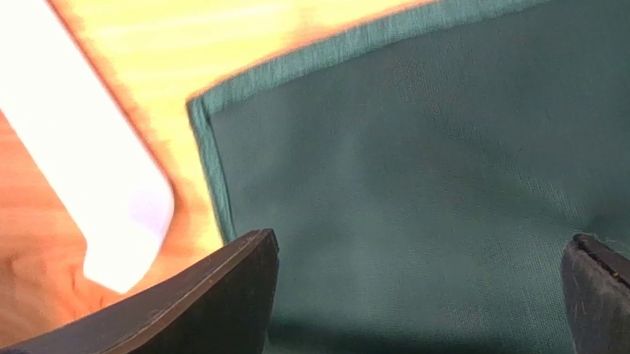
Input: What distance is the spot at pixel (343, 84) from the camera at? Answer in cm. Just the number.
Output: 18.0
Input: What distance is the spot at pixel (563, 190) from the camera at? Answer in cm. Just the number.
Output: 15.1
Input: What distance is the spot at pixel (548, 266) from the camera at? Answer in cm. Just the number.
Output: 15.8
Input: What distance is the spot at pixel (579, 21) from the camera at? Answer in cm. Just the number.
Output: 13.9
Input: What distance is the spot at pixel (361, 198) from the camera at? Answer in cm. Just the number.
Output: 18.6
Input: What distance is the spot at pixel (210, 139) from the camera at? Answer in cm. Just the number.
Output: 21.3
